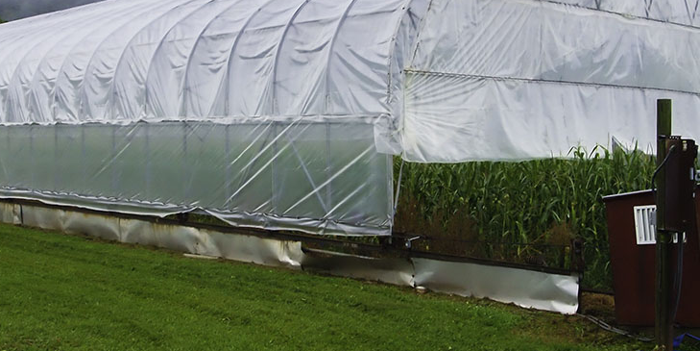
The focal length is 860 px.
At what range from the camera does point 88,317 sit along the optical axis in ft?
24.2

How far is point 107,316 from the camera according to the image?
742cm

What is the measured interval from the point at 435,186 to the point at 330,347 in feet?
13.4

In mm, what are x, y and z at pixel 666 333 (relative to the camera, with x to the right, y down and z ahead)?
(2236, 1111, 6107)

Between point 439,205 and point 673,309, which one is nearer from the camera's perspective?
point 673,309

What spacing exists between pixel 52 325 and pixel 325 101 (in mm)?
4294

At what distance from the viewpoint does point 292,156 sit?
1052cm

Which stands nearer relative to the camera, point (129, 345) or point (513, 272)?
point (129, 345)

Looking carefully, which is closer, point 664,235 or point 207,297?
point 664,235

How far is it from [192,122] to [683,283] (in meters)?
7.55

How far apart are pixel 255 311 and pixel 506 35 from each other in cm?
529

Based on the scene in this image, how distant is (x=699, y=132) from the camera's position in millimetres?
13639

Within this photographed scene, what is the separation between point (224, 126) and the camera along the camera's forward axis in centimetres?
1155

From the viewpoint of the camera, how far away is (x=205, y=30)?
40.7ft

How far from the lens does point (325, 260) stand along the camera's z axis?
32.8ft

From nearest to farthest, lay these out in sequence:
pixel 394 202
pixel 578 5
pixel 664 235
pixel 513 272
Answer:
pixel 664 235 → pixel 513 272 → pixel 394 202 → pixel 578 5

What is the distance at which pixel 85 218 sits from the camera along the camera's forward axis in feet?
46.1

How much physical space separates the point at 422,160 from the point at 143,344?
4.24 m

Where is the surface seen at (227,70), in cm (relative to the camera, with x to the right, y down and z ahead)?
(-166, -142, 1165)

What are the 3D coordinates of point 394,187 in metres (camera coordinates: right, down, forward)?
(0.51, 0.13, 9.98)

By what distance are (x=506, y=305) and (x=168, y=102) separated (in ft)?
21.4

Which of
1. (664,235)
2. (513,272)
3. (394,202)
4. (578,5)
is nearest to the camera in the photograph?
(664,235)

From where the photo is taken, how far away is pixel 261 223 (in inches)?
431
